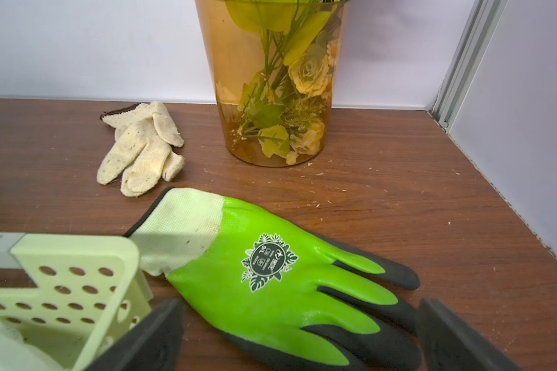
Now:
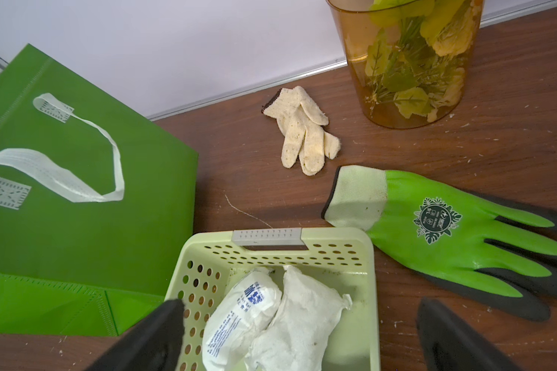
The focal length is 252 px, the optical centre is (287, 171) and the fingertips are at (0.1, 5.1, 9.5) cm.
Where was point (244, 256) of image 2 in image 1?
out of view
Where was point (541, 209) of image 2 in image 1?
[375, 256]
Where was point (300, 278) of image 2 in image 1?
out of view
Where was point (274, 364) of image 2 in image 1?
out of view
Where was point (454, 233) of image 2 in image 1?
[284, 278]
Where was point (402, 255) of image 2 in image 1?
[212, 308]
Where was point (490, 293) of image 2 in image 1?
[312, 361]
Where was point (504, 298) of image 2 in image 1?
[328, 368]
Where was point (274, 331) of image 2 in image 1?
out of view
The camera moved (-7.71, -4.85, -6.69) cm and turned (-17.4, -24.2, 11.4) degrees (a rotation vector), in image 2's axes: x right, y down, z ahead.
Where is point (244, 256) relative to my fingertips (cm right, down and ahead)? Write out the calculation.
In image 1: out of view, so can't triangulate
Depth by eye ≈ 29.6 cm
Right of the camera ≈ -5.0 cm
Down from the camera ≈ 9.3 cm
From the fingertips = (right, down, depth) − fingertips = (-5.0, 9.3, 29.6) − (0.1, 5.1, 9.5) = (-5.1, 4.2, 20.1) cm
Would the fingertips close on that exact spot? no
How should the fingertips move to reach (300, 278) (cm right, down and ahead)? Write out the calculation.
In image 1: out of view, so can't triangulate
Depth by eye ≈ 26.7 cm
Right of the camera ≈ 1.4 cm
Down from the camera ≈ 10.6 cm
From the fingertips = (right, down, depth) − fingertips = (1.4, 10.6, 26.7) − (0.1, 5.1, 9.5) = (1.3, 5.5, 17.2) cm
Would the fingertips close on that exact spot? no
